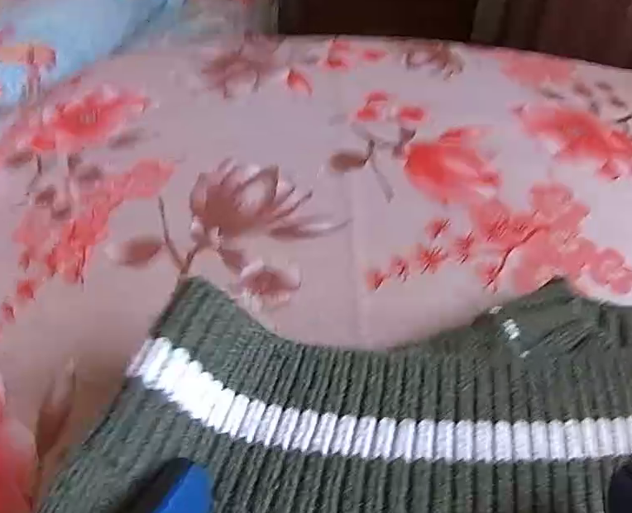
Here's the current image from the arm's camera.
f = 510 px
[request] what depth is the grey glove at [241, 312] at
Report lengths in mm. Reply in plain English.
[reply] I don't see the grey glove anywhere in the frame.
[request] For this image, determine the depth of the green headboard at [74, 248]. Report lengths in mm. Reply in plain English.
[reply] I don't see the green headboard anywhere in the frame.
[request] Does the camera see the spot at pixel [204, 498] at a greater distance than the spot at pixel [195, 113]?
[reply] No
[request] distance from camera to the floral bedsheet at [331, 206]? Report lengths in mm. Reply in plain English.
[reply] The floral bedsheet at [331, 206] lies at roughly 213 mm from the camera.
